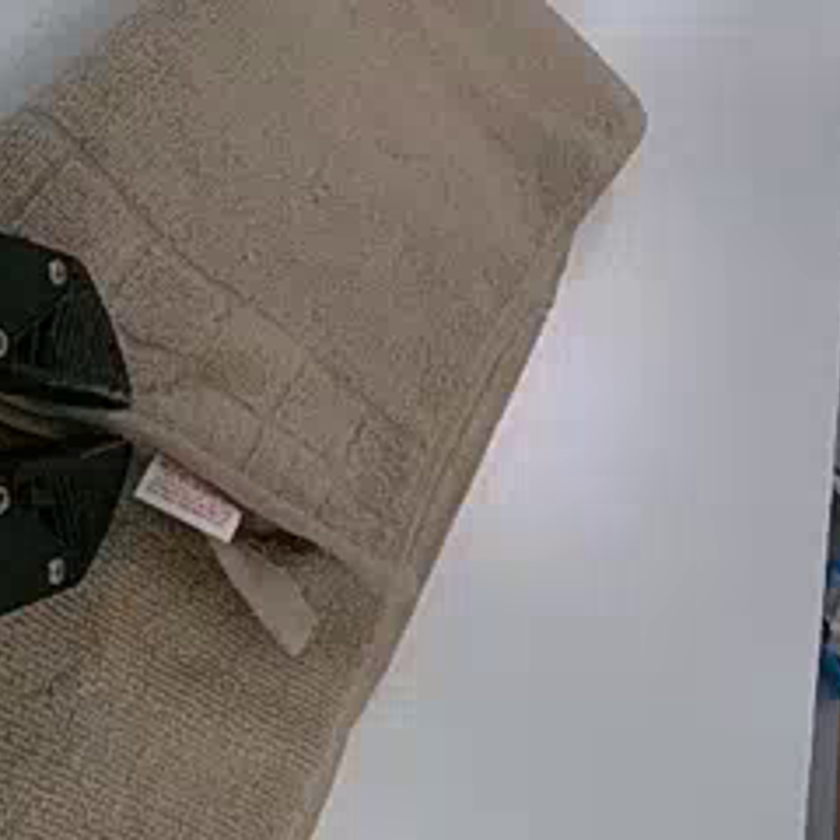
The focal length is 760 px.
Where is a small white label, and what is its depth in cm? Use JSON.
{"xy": [169, 488], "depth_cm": 20.4}
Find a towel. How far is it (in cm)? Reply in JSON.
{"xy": [316, 169], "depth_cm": 25.9}
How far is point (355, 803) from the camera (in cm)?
24.1
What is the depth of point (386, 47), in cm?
28.6
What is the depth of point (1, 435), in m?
0.20
